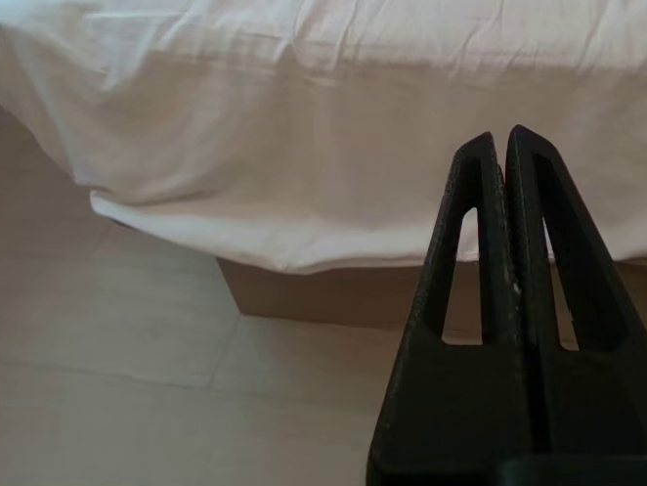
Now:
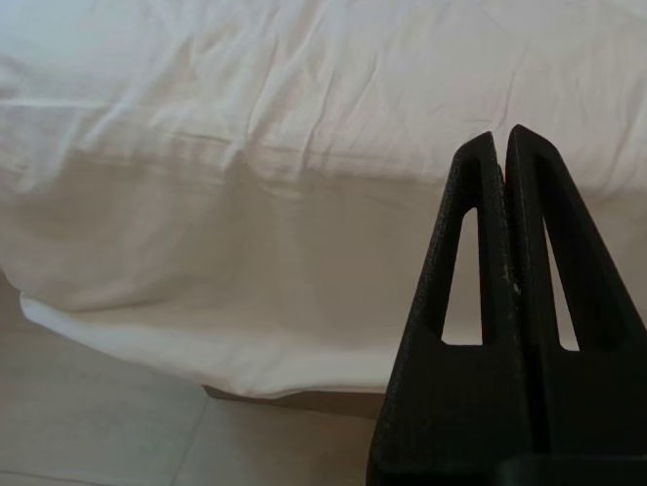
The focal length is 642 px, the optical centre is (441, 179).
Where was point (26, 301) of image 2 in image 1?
[96, 200]
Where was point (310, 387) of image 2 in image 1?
[338, 262]
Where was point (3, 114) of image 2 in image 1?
[91, 25]
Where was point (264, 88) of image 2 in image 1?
out of view
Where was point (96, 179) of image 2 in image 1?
[168, 76]
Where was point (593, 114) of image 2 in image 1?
[569, 12]
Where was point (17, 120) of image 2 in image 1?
[104, 28]
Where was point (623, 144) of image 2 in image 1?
[592, 33]
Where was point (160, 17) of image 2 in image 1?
out of view
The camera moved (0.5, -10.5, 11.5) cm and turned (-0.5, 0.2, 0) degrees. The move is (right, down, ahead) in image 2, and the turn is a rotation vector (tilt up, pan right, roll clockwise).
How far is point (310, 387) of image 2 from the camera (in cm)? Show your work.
In image 1: (338, 262)
Lens distortion: small
Corrected for the turn = (338, 262) rotated by (0.5, -0.2, 0) degrees = (336, 256)
Shift in y = 256 - 387 = -131 px
Pixels from centre = 256 - 179 = 77 px
Depth = (focal length * move down - pixels from centre * move ahead) / shift = (642 * (-10.5) - 77 * 11.5) / (-131) = (-6741 - 885.5) / (-131) = -7626.5 / (-131) = 58.2 cm
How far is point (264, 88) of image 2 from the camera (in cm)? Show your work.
In image 1: out of view, so can't triangulate
Depth ~ 47.6 cm
